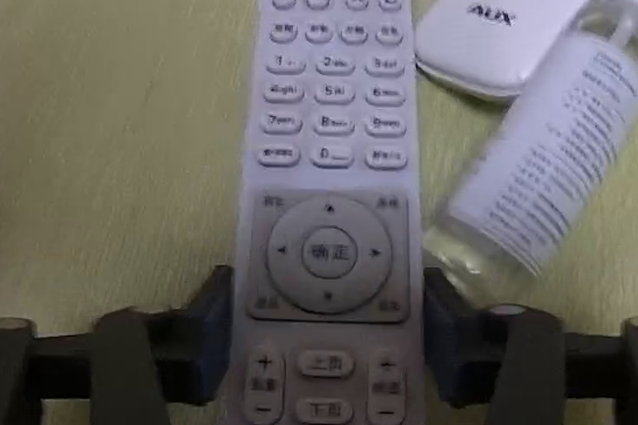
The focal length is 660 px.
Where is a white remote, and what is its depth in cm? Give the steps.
Location: (329, 259)
Edges: (241, 189), (418, 194)
Size in the image = sqrt((418 - 241)^2 + (194 - 189)^2) = 177 px
Real size ≈ 3.8 cm
Distance from the camera = focal length * real size / size in the image = 660 * 3.8 / 177 = 14.2 cm
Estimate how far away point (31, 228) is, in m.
0.192
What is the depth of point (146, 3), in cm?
24.2
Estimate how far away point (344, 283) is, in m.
0.127
